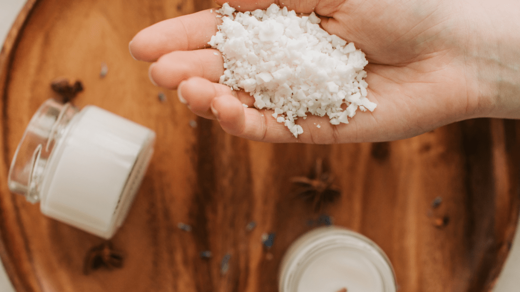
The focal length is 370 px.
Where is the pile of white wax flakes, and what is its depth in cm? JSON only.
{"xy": [291, 65], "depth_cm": 21.1}
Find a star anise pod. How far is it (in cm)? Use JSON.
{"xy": [317, 187], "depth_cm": 24.9}
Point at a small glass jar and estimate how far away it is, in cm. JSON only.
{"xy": [81, 165], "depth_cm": 22.4}
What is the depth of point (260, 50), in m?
0.211
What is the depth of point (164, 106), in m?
0.255
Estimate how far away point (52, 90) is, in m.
0.252
